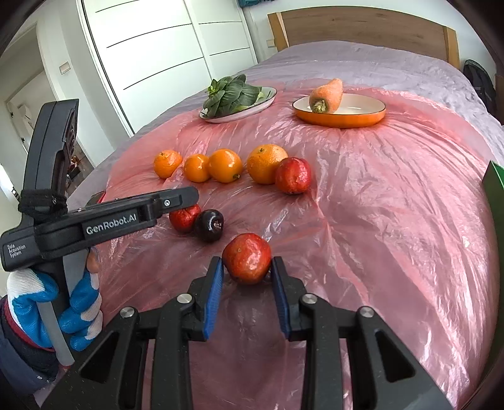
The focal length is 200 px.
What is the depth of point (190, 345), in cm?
9.9
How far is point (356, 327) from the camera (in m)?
0.061
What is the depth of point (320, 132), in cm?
22.4
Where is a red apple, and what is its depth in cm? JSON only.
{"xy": [247, 259], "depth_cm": 11.0}
